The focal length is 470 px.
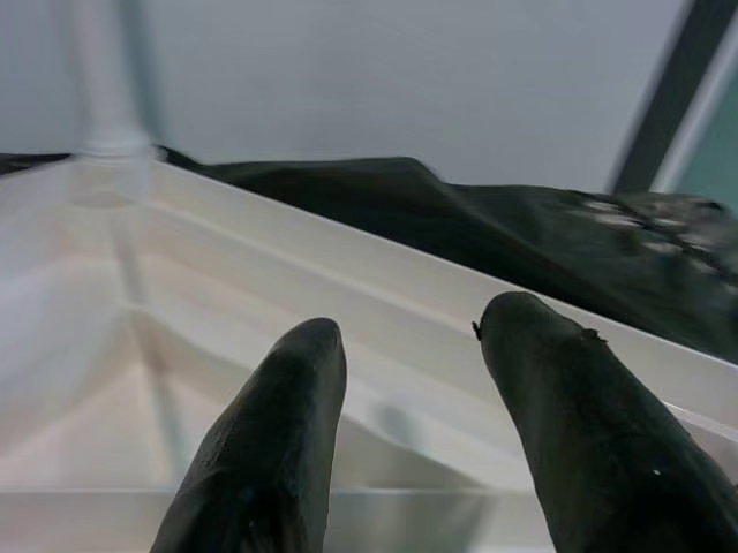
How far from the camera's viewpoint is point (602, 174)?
81.0cm

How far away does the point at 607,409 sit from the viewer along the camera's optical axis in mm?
63

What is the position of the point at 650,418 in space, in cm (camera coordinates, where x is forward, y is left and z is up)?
(6.1, -3.7, -1.9)

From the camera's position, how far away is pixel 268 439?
0.061 meters

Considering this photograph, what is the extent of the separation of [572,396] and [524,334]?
0.019 m

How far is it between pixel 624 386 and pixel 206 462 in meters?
0.058

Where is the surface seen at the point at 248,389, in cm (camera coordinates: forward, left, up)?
(7.1, 1.9, -1.7)

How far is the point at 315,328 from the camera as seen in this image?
3.63 inches

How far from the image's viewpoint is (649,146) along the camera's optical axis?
805mm

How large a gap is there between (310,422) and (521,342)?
0.041 metres

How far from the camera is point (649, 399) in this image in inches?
2.56

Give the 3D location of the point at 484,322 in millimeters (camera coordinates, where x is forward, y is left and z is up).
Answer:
(103, -25, -10)

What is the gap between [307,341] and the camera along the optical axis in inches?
3.29

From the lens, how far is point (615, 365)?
0.071 m

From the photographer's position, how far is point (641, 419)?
0.201 feet
